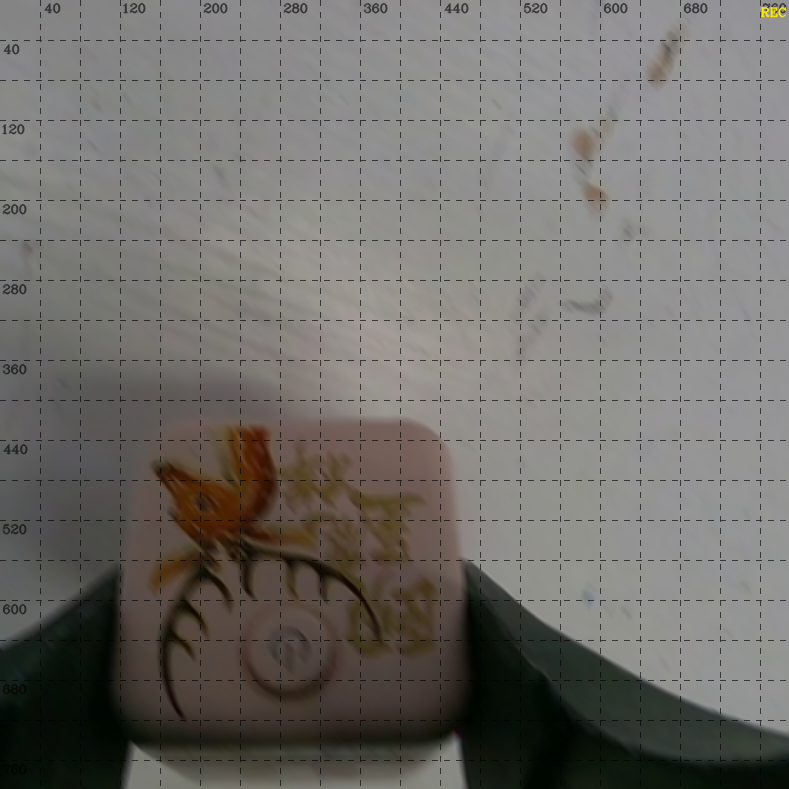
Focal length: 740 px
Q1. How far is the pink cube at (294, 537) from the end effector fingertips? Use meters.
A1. 0.033

